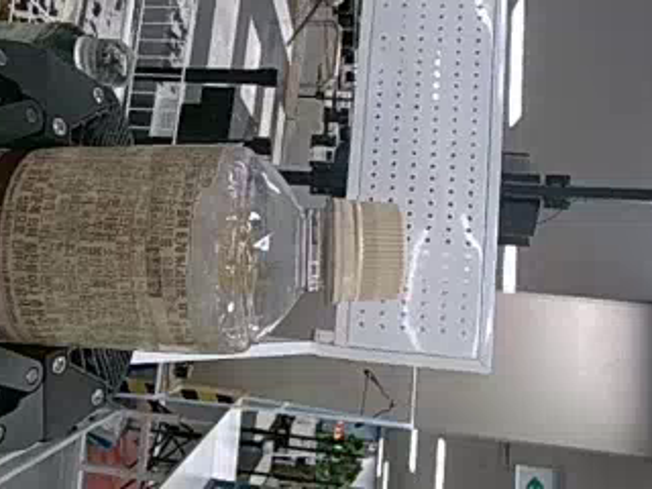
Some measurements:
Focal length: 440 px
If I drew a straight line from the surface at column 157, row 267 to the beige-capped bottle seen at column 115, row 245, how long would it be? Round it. 0.01 m
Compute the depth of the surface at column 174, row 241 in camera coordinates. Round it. 0.10 m
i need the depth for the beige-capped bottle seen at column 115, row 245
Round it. 0.10 m
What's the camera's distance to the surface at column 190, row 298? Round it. 0.10 m
